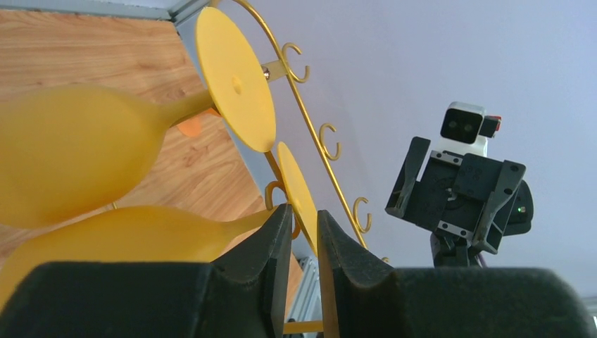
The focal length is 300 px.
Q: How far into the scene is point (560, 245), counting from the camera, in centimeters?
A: It's roughly 70.4 centimeters from the lens.
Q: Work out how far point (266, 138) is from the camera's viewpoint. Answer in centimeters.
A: Point (266, 138) sits about 16.6 centimeters away.
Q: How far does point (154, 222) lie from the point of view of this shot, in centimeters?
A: I'd estimate 18.8 centimeters.
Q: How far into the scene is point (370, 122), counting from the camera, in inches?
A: Roughly 28.0 inches.
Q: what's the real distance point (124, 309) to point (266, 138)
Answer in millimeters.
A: Roughly 139 millimeters.
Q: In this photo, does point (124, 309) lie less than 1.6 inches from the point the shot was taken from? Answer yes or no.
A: Yes.
